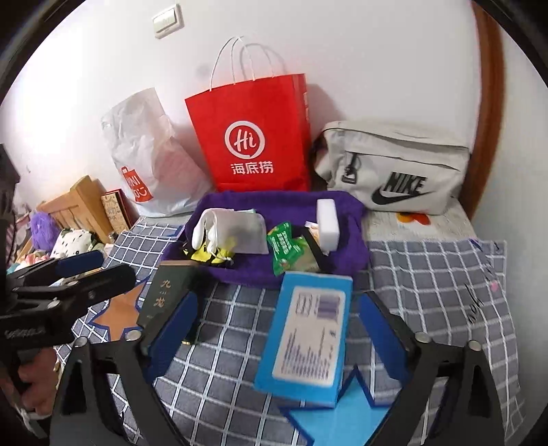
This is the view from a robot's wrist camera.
(1) What's the depth of the point at (408,115) in this frame?
Options: 76cm | 38cm | 153cm
Solution: 38cm
(2) What's the depth of the point at (374,172) in this frame?
Options: 37cm | 54cm
Solution: 37cm
(3) What's the depth of the point at (127,237) in this frame?
Options: 48cm | 100cm | 69cm | 145cm
Solution: 48cm
(4) What's the depth of the point at (272,283) in this frame?
Options: 7cm | 15cm | 31cm
Solution: 31cm
(5) What's the depth of the point at (146,206) in this frame?
Options: 5cm | 23cm | 47cm | 11cm
Solution: 47cm
(6) What's the depth of the point at (120,184) in this frame?
Options: 119cm | 70cm | 41cm | 204cm
Solution: 70cm
